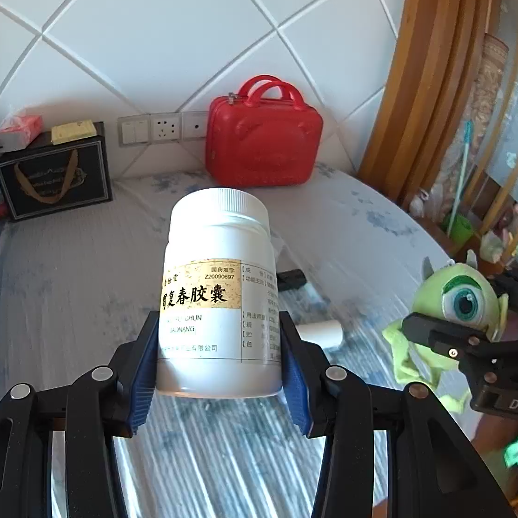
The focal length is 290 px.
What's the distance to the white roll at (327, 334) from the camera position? 423mm
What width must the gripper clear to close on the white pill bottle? 41mm
